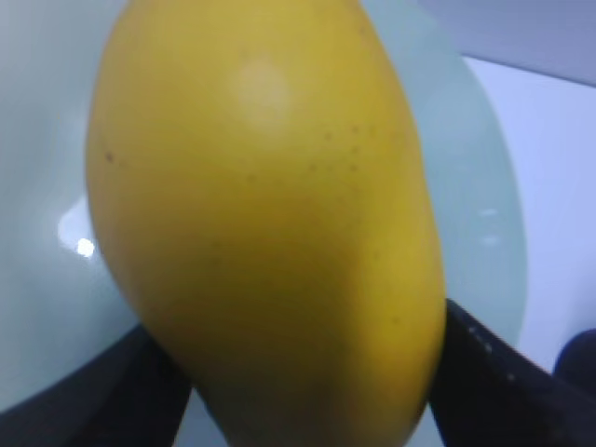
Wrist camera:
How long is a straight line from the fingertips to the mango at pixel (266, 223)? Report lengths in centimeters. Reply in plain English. The distance from the fingertips to the mango at pixel (266, 223) is 6.2 cm.
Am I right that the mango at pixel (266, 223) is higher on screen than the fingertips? Yes.
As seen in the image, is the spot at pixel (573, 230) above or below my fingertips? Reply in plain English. The spot at pixel (573, 230) appears above the fingertips in the image.
